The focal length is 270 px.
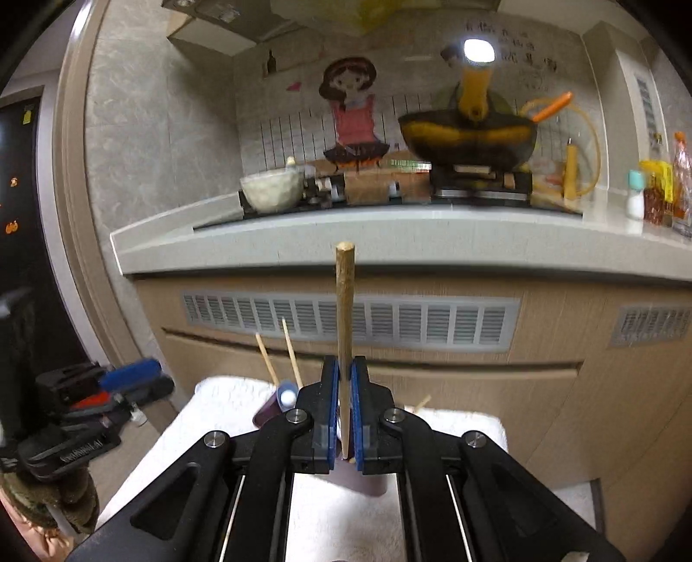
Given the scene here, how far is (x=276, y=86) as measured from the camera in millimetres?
725

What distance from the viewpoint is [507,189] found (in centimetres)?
40.7

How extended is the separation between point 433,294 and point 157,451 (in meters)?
0.551

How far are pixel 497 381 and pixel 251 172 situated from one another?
3.320 feet

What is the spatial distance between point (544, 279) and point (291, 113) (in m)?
0.901

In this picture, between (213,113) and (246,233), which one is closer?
(246,233)

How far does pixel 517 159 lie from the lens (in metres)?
0.364

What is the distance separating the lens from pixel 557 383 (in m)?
0.309

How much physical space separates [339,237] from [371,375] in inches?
9.03

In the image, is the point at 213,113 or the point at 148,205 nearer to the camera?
the point at 148,205

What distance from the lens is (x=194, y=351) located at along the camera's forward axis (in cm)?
53.8

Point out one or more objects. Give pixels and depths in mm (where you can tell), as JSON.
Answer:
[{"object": "kitchen counter", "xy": [389, 242], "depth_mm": 282}, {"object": "upright wooden stick", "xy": [345, 303]}]

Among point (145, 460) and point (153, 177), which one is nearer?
point (145, 460)

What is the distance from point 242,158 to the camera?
0.889 m

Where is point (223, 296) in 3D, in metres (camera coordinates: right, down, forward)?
(-0.207, 0.005, 0.424)

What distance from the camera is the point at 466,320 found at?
319 mm

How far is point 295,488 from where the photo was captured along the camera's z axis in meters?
0.304

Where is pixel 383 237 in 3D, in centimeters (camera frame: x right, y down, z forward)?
(4.2, -6.0, 28.1)
